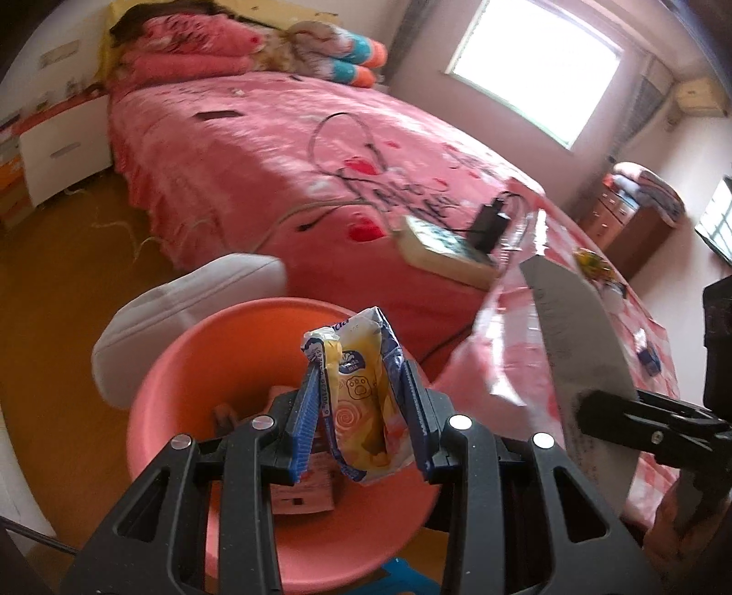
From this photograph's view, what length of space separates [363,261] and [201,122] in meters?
0.545

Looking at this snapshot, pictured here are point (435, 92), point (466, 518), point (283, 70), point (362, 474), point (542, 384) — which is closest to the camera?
point (466, 518)

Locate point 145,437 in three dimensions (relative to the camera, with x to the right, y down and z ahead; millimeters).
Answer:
(-127, 81, 113)

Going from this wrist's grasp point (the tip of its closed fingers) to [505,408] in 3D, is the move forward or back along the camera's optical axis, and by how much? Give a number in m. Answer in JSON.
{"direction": "forward", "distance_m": 0.021}

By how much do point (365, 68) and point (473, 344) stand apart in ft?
7.129

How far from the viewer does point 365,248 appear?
1.154 feet

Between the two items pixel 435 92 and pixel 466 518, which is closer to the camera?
pixel 466 518

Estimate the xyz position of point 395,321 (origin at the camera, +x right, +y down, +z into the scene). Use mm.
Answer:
(40, 28, 338)

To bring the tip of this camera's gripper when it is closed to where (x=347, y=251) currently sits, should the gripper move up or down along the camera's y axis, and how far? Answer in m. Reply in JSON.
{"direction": "up", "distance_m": 0.096}

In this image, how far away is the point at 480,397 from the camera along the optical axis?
160mm

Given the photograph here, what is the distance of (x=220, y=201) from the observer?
41.9 cm

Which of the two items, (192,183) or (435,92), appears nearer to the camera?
(192,183)

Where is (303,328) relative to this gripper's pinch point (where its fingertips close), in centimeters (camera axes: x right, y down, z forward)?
(-5.0, -1.0, 10.5)

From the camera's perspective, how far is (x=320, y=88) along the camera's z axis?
105.7 centimetres

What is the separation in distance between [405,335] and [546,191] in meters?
2.694

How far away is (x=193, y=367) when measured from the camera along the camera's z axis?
0.578 feet

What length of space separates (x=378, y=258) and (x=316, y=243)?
0.087 metres

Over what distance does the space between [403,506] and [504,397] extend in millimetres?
114

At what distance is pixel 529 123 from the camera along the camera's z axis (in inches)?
74.27

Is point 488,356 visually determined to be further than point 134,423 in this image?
Yes

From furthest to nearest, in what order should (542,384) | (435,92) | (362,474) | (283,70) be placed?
(435,92) → (283,70) → (542,384) → (362,474)

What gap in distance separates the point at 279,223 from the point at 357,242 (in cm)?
12.0

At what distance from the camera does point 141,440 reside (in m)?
0.110

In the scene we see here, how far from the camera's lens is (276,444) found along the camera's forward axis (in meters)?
0.074

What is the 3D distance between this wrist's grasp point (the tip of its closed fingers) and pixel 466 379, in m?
0.080

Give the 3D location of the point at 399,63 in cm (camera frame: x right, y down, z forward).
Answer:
(39.3, -243.5, 212.3)

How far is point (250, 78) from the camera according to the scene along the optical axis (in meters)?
0.956
